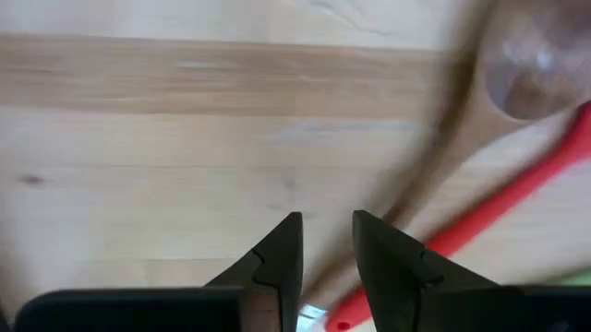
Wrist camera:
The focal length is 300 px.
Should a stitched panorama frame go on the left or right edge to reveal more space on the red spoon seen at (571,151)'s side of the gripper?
right
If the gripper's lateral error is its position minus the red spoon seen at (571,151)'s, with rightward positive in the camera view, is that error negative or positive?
negative
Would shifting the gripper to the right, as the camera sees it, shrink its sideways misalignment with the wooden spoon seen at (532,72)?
yes
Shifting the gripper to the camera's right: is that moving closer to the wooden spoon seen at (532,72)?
yes
